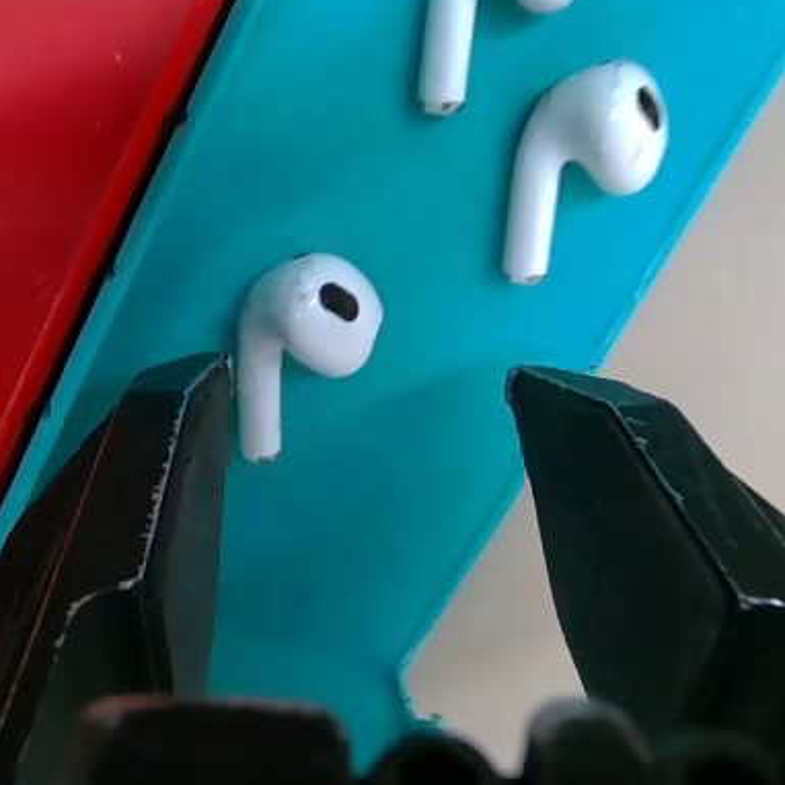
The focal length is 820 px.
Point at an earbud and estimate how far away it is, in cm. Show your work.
Location: (296, 335)
Opposite edges: (239, 397), (360, 271)
Size in the image = sqrt((360 - 239)**2 + (397 - 271)**2) = 175 px
Actual size ~ 2.3 cm
Depth = focal length * actual size / size in the image = 820 * 2.3 / 175 = 10.8 cm
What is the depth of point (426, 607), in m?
0.123
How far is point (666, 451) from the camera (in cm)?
7.4
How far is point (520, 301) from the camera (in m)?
0.114
